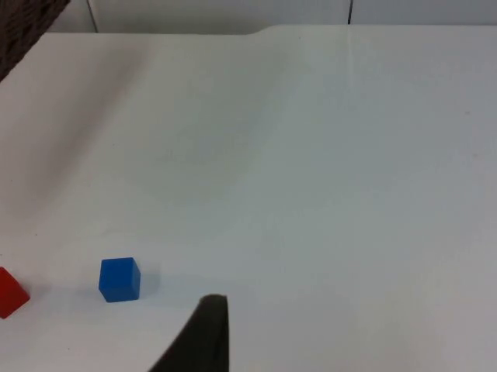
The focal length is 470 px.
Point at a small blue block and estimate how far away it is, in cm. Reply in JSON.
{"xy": [119, 273], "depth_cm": 42.0}
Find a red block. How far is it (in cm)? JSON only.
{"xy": [14, 296], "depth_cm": 42.2}
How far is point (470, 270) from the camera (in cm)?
44.0
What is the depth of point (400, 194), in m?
0.502
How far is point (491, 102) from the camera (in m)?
0.593
